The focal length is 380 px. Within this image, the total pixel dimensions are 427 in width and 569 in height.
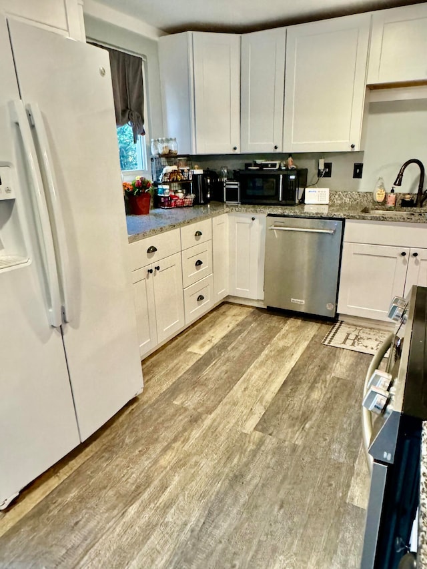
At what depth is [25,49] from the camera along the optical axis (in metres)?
1.35

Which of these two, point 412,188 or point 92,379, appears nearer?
point 92,379

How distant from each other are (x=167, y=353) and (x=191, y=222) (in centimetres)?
99

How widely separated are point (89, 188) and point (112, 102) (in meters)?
0.45

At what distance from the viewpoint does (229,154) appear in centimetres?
364

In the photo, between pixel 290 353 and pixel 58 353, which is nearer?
pixel 58 353

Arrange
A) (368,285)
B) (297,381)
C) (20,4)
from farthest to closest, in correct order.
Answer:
1. (368,285)
2. (297,381)
3. (20,4)

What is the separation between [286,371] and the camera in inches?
99.2

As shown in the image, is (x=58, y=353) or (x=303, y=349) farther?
(x=303, y=349)

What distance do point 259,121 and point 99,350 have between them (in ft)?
8.01

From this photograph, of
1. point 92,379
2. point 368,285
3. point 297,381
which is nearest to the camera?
point 92,379

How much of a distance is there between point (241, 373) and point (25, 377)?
4.52ft

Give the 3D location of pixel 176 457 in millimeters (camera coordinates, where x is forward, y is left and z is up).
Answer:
(1835, 180, -839)

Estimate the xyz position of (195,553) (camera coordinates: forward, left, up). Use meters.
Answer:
(1.39, 0.07, -0.99)

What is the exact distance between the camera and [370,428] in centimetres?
80

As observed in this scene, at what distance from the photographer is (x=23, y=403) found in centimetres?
153

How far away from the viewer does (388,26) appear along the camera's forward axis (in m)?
2.66

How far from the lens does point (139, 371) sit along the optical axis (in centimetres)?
219

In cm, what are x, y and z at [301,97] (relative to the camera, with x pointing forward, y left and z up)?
(305, -71, 152)

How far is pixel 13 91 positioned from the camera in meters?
1.34

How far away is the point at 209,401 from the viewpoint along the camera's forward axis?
2.23m

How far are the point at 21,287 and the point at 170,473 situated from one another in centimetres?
106

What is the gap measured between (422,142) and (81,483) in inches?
130
